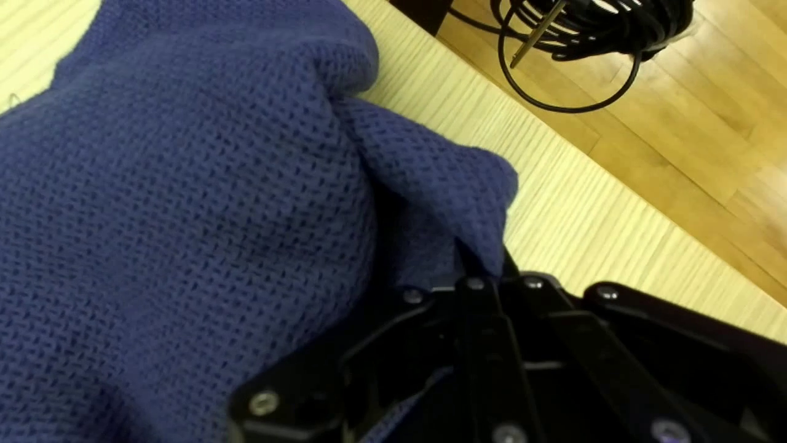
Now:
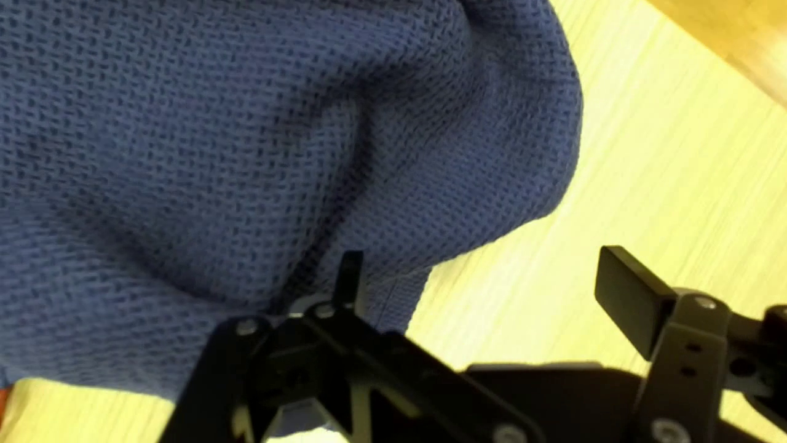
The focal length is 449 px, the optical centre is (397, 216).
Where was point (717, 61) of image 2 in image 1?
[722, 267]
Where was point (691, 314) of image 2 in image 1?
on the gripper
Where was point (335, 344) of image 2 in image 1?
on the gripper
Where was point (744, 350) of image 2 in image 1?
on the gripper
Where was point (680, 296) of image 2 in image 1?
on the gripper
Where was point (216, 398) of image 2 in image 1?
on the gripper
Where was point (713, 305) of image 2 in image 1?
on the gripper
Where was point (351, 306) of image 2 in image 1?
on the gripper
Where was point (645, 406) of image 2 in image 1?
on the gripper
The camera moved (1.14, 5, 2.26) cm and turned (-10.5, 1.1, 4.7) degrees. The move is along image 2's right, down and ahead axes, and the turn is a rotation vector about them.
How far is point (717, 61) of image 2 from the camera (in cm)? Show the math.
Same point in image 1: (722, 267)
Lens distortion: small
With the camera's turn undone = (722, 267) rotated by (10.5, -1.1, -4.7) degrees = (709, 158)
Disparity in y = 158 − 61 = 97 px
Pixels from centre = 158 − 216 = -58 px
Depth = (focal length × move down − pixels from centre × move ahead) / disparity = (449 × 5 − (-58) × 2.26) / 97 = (2245 − (-131.08)) / 97 = 2376.08 / 97 = 24.5 cm
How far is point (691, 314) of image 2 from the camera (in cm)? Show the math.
Same point in image 1: it moves with the camera, so can't triangulate
Depth by eye ≈ 10.8 cm
